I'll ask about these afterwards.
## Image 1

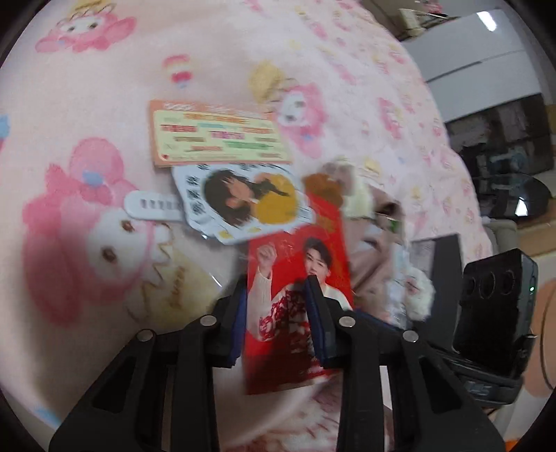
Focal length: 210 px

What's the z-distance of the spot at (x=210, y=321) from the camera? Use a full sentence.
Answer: The spot at (x=210, y=321) sits 7.7 cm from the camera.
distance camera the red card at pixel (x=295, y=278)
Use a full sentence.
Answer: The red card at pixel (x=295, y=278) lies at roughly 12.1 cm from the camera.
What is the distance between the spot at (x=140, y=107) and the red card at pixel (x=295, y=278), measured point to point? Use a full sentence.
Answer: The red card at pixel (x=295, y=278) lies at a distance from the spot at (x=140, y=107) of about 13.3 cm.
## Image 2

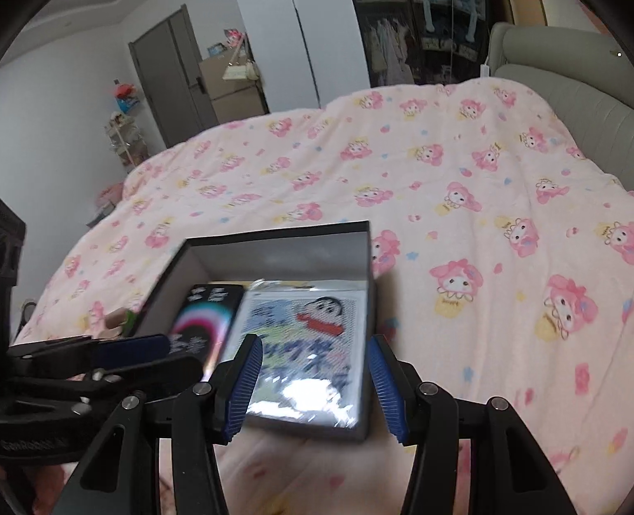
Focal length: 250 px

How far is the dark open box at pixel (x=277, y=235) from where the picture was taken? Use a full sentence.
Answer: The distance between the lens and the dark open box at pixel (x=277, y=235) is 33.9 cm.
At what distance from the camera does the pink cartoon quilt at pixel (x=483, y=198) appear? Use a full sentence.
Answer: The camera sees the pink cartoon quilt at pixel (x=483, y=198) at a depth of 37.9 cm.
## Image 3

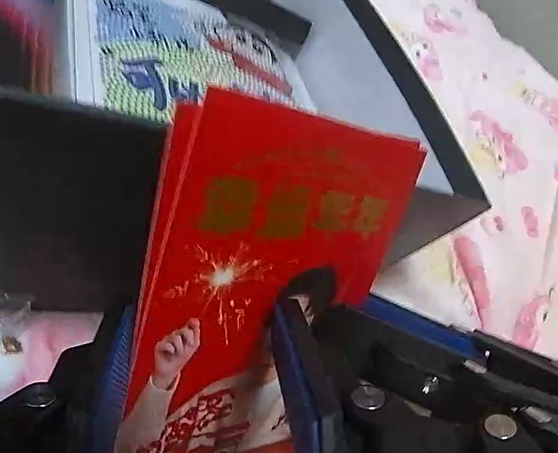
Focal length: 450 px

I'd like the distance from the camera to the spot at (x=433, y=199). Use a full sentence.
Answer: The spot at (x=433, y=199) has a depth from the camera of 16.8 cm.
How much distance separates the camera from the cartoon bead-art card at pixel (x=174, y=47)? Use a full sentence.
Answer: The z-distance from the camera to the cartoon bead-art card at pixel (x=174, y=47) is 21.4 cm.
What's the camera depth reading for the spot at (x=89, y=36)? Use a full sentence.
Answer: The camera sees the spot at (x=89, y=36) at a depth of 17.6 cm.
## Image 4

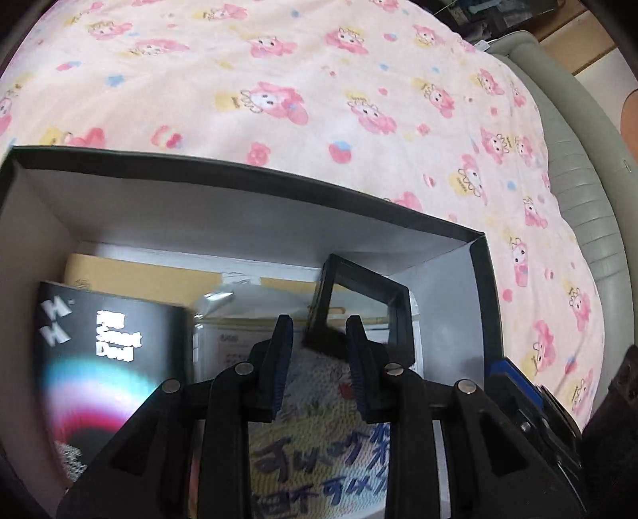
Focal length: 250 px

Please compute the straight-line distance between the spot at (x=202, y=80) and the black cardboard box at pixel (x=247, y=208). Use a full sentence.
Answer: The 3D distance between the spot at (x=202, y=80) and the black cardboard box at pixel (x=247, y=208) comes to 19.9 cm.
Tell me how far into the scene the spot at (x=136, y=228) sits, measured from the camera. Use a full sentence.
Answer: The distance from the camera to the spot at (x=136, y=228) comes out to 10.6 cm.
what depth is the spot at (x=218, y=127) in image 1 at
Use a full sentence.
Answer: Along the camera's viewing axis, the spot at (x=218, y=127) in image 1 is 12.0 cm out.
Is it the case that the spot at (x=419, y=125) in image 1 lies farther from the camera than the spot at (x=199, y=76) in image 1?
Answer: Yes.
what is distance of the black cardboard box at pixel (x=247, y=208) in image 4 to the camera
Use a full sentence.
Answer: In camera coordinates, the black cardboard box at pixel (x=247, y=208) in image 4 has a depth of 10.4 cm.
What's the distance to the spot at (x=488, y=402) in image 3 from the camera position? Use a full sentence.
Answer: The spot at (x=488, y=402) in image 3 lies at roughly 9.6 cm from the camera.
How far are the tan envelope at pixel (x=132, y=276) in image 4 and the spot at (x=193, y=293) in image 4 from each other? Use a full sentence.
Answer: Going straight from the tan envelope at pixel (x=132, y=276) in image 4 to the spot at (x=193, y=293) in image 4 covers 4.2 cm.
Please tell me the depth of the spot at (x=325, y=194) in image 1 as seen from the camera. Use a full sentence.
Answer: Along the camera's viewing axis, the spot at (x=325, y=194) in image 1 is 17.6 cm out.
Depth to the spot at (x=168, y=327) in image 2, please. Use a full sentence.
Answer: The distance from the camera to the spot at (x=168, y=327) in image 2 is 32.3 cm.
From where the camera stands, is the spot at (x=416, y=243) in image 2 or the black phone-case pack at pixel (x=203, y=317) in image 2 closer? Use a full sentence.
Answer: Comparing the spot at (x=416, y=243) in image 2 and the black phone-case pack at pixel (x=203, y=317) in image 2, the smaller distance from the camera belongs to the black phone-case pack at pixel (x=203, y=317) in image 2.
